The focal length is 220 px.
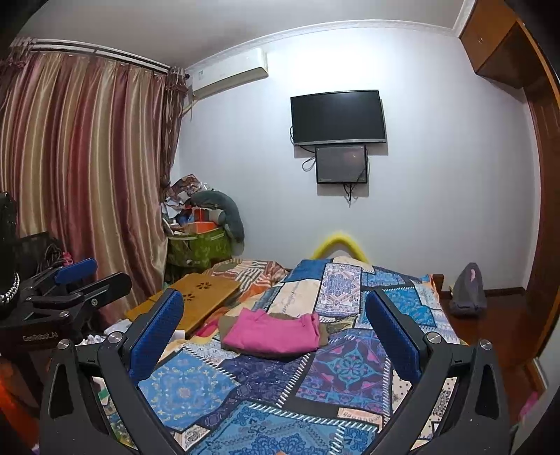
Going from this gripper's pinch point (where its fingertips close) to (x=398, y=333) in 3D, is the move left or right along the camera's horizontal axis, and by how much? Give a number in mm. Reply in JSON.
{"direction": "right", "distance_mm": 56}

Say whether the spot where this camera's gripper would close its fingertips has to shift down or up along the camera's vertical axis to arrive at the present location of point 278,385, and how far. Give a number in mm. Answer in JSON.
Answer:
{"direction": "down", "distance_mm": 273}

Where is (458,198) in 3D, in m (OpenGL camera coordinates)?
(1.491, 0.266, -1.252)

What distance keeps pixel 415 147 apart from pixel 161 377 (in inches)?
76.53

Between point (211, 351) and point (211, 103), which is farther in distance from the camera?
point (211, 103)

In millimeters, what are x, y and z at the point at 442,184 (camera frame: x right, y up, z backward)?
(1339, 372, -1295)

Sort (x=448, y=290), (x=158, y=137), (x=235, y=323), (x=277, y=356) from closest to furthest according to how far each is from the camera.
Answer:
(x=277, y=356) → (x=235, y=323) → (x=448, y=290) → (x=158, y=137)

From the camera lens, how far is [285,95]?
1.65 metres

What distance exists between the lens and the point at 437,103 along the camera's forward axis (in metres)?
1.14

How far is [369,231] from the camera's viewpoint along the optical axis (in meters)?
1.63

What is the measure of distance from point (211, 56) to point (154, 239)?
2.12m

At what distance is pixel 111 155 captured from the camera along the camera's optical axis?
137.3 centimetres

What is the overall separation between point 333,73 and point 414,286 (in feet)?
5.68

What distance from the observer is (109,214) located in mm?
1370

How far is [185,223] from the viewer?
1.86 m

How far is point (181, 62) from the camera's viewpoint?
1.79m

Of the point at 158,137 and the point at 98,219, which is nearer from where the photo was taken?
the point at 98,219

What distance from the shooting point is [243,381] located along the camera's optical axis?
41.7 centimetres

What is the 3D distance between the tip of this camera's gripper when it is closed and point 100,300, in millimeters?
125

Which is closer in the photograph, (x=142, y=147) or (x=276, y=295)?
(x=276, y=295)

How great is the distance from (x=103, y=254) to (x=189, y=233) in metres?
0.78

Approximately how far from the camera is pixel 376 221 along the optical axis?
159.0cm

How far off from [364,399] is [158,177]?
227.1 cm

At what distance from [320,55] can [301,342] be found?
2.10 meters

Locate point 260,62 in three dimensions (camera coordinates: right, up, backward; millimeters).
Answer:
(-122, 1543, -1517)

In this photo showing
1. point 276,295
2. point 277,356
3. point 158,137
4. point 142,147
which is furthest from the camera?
point 158,137

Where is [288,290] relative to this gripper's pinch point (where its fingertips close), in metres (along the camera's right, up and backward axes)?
(0.062, -0.208, -0.749)
